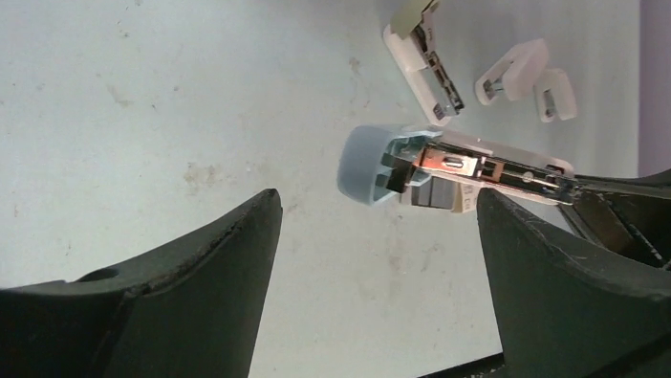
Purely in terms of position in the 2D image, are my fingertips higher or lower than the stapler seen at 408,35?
lower
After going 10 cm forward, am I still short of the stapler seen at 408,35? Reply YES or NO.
YES
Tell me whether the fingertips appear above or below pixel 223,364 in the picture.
above
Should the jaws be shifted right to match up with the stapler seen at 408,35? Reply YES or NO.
YES
